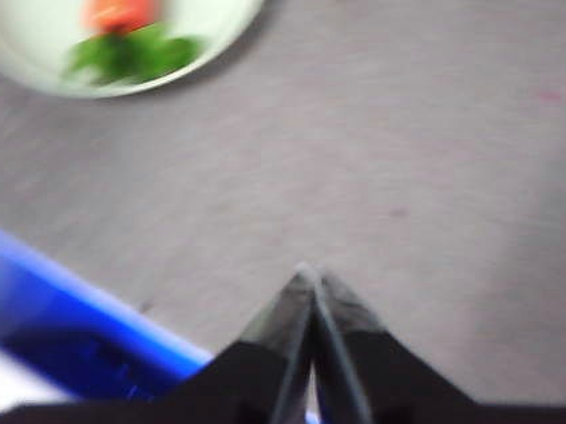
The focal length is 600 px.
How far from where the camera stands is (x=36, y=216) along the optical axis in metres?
0.386

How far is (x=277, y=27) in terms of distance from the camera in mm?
422

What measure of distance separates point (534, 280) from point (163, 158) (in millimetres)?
244

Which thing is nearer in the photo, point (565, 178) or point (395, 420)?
point (395, 420)

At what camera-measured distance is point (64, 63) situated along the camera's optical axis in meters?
0.416

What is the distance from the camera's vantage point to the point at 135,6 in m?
0.391

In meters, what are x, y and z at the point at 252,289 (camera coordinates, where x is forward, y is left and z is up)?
(0.368, 0.018, -0.047)

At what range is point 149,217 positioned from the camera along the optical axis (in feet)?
1.259

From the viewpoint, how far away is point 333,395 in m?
0.101

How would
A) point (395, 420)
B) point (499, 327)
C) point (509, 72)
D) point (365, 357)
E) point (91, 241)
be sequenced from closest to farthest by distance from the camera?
point (395, 420) → point (365, 357) → point (499, 327) → point (91, 241) → point (509, 72)

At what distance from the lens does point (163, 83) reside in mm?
386

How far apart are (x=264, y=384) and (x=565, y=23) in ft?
1.370

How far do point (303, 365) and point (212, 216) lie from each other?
27.8 centimetres

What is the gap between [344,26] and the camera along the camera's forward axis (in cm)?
42.1

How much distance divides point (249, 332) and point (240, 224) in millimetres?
279

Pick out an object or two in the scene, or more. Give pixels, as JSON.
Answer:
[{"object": "blue strip", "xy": [24, 277]}]

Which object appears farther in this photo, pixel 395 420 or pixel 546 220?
pixel 546 220

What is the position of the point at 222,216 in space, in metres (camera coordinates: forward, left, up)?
(0.383, 0.038, -0.002)
